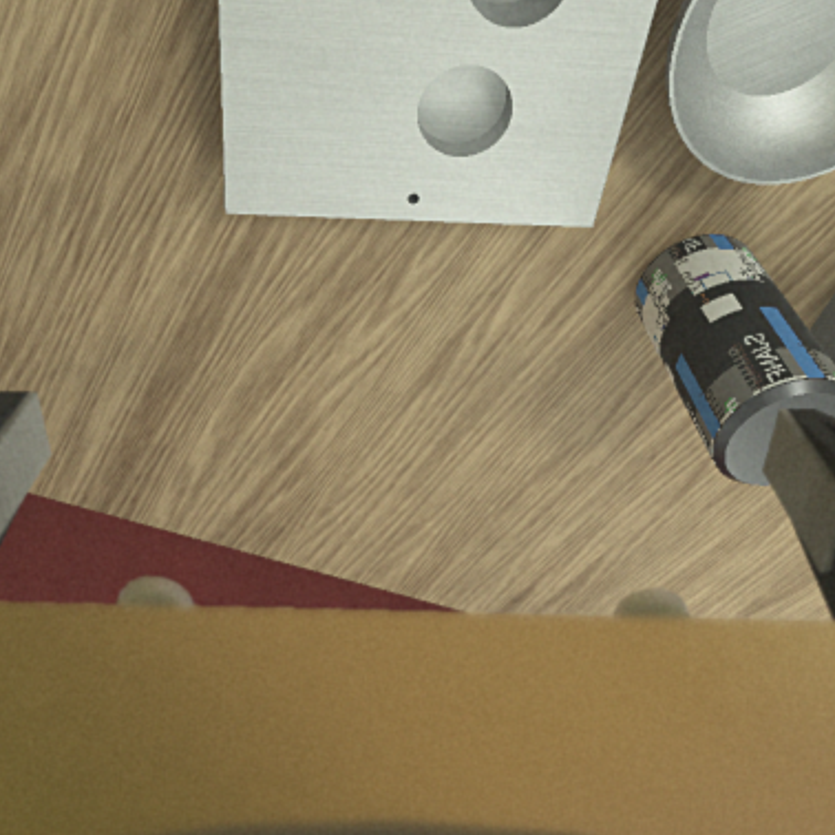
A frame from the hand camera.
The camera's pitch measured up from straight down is 45°.
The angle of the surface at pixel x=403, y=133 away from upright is 90°.
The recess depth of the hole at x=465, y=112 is 1.3 cm.
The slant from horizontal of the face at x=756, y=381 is 89°.
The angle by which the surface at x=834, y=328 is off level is 90°.
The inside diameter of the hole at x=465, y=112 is 4.0 cm.
